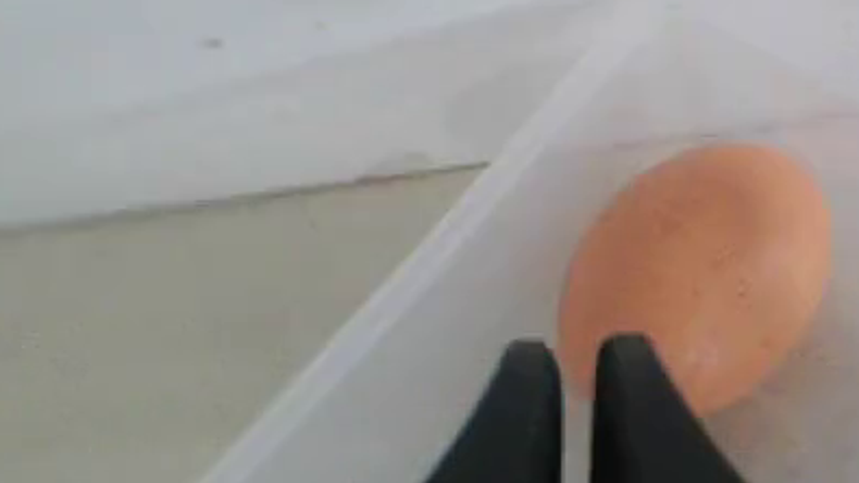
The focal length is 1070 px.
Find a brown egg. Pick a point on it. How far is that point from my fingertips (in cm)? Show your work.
Where the fingertips would meet: pixel (570, 413), depth ~ 12.0 cm
Brown egg: pixel (705, 259), depth ~ 18.3 cm
Forward = object depth - fingertip depth = 18.3 - 12.0 = 6.3 cm
Right of the fingertips ~ 2.3 cm
Down from the fingertips ~ -0.9 cm
Straight-line distance = sqrt(forward**2 + right**2 + down**2) = sqrt(6.3**2 + 2.3**2 + (-0.9)**2) = 6.8 cm
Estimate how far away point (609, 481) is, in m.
0.09
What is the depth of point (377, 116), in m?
0.24
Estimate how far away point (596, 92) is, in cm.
24.3
